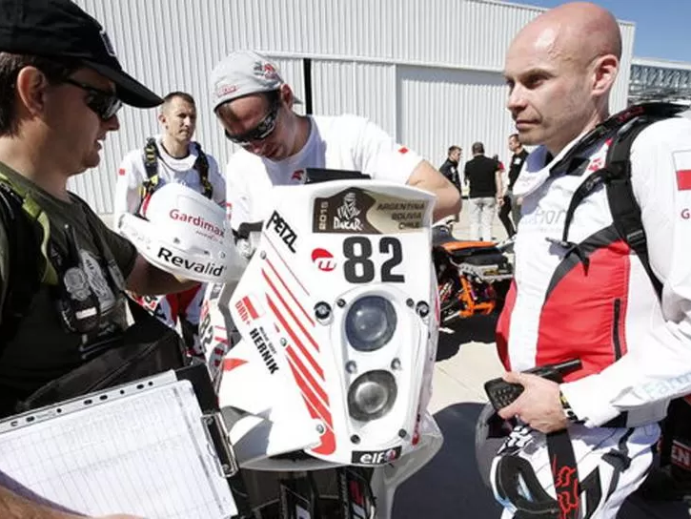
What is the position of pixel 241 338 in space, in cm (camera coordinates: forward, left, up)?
(142, 31, -23)

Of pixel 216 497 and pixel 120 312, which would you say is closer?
pixel 216 497

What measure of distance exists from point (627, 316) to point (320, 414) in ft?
3.06

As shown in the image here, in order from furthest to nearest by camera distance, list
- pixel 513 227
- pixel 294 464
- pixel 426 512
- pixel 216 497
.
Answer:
pixel 513 227
pixel 426 512
pixel 294 464
pixel 216 497

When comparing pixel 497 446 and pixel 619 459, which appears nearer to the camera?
pixel 619 459

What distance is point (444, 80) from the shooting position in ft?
54.2

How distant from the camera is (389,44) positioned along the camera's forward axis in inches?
608

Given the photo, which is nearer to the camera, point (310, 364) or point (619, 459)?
point (310, 364)

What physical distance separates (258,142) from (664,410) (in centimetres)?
175

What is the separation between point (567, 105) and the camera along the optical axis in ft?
5.00

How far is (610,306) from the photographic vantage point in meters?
1.45

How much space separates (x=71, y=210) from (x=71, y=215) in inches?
1.5

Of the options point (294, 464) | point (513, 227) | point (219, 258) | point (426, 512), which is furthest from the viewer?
point (513, 227)

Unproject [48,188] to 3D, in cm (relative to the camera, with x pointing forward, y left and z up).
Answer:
(130, 81, 19)

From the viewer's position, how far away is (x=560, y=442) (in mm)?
1540

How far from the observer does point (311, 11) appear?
562 inches

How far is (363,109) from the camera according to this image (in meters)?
15.3

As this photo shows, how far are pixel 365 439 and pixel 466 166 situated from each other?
29.6ft

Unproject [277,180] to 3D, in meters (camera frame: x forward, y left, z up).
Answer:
(2.35, 0.33, 0.38)

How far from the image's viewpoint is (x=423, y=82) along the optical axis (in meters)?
16.2

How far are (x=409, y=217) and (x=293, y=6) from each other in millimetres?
14639

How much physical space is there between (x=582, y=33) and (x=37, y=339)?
1.66 m

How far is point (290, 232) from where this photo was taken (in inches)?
49.2
